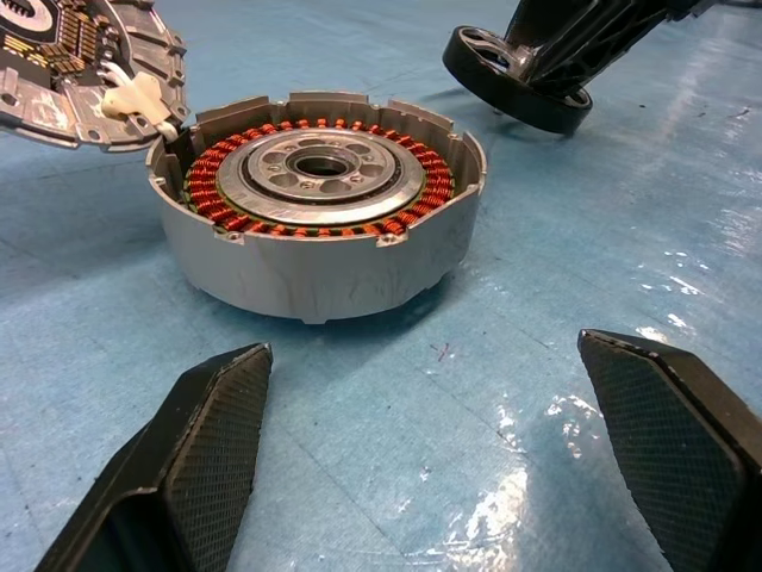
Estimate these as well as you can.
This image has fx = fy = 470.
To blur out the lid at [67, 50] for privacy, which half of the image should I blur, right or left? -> left
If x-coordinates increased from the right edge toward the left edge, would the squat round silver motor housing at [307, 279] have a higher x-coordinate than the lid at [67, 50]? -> no
